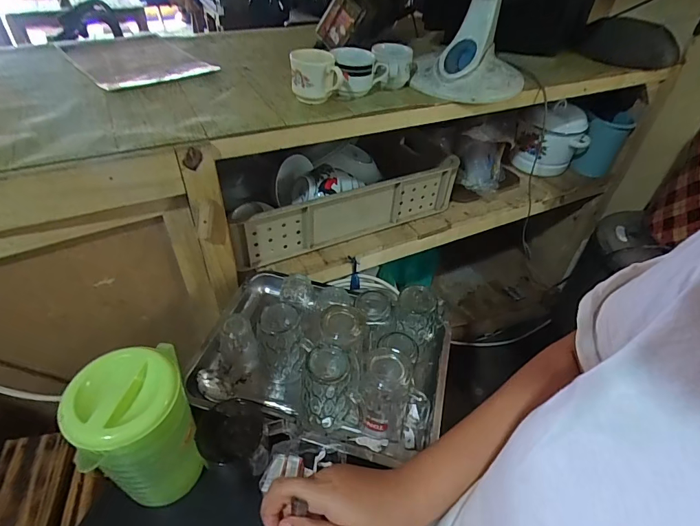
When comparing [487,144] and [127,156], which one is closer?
[127,156]

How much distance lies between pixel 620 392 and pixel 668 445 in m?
0.03

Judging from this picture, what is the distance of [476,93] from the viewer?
0.79 meters

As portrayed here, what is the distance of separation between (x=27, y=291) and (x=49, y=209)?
0.572ft

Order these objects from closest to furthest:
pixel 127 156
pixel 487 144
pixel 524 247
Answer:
pixel 127 156
pixel 487 144
pixel 524 247

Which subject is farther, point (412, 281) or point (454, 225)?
point (412, 281)

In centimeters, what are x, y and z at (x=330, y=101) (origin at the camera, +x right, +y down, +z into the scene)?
(-3.6, -29.6, 74.2)

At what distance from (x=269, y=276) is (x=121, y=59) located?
0.50 m

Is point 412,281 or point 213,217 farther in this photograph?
point 412,281

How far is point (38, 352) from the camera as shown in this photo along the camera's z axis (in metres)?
0.71

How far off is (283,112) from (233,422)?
0.49m

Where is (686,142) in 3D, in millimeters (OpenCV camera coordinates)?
(1072, -382, 1287)

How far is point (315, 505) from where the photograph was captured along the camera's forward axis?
31.9 centimetres

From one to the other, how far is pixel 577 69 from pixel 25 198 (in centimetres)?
120.5

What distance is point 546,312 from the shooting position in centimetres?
146.7

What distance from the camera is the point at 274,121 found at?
2.151 feet

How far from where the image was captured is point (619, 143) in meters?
1.21

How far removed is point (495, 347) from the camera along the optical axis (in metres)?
1.43

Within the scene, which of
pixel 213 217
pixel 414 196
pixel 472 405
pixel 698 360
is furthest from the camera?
pixel 472 405

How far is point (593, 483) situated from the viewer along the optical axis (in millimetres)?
181

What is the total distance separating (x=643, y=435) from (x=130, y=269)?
739mm

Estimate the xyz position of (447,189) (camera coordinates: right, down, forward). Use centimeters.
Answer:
(25.0, -18.8, 103.7)

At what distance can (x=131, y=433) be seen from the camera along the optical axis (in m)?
0.39
